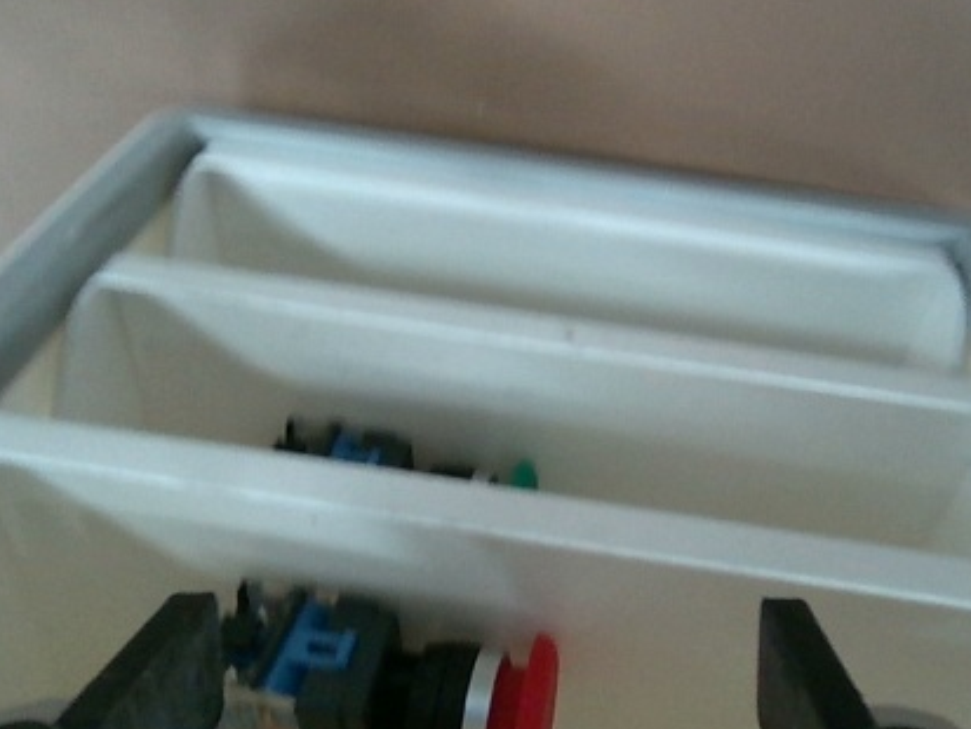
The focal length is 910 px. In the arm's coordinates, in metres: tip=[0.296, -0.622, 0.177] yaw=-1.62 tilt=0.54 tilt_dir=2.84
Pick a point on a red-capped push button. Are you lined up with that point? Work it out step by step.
Red-capped push button: at (407, 711)
Where the gripper would land: (490, 648)
Gap right in the image ~ -0.023 m
Gap up in the image ~ -0.044 m
Image right, in the arm's axes = (cos(yaw), sin(yaw)) = (cos(-1.62), sin(-1.62)) = (-0.049, -0.999)
Image up, in the arm's axes = (-sin(yaw), cos(yaw)) = (0.999, -0.049)
Move = gap right * image right + gap up * image up = -0.023 * (-0.049, -0.999) + (-0.044) * (0.999, -0.049) = (-0.043, 0.025) m
New position = tip + move = (0.296, -0.622) + (-0.043, 0.025) = (0.253, -0.597) m
Length of the move = sqrt((-0.043)**2 + 0.025**2) = 0.050 m
Lined up (within 0.02 m)? 0.050 >= 0.02, so no
